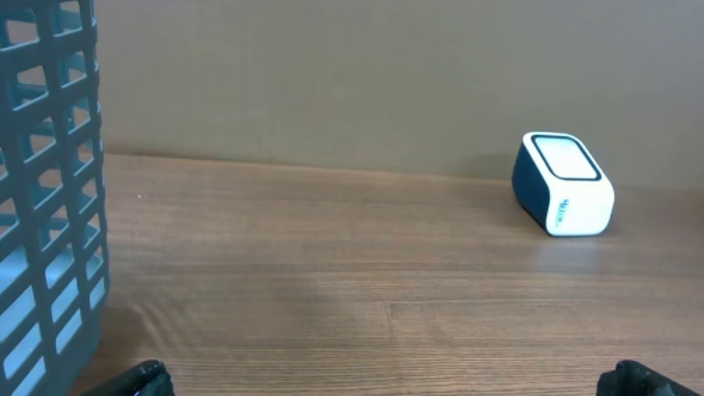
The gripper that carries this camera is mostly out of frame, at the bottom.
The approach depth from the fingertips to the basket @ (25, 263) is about 10.4 centimeters.
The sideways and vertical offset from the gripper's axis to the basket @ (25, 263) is 16.7 centimeters to the left and 3.4 centimeters down.
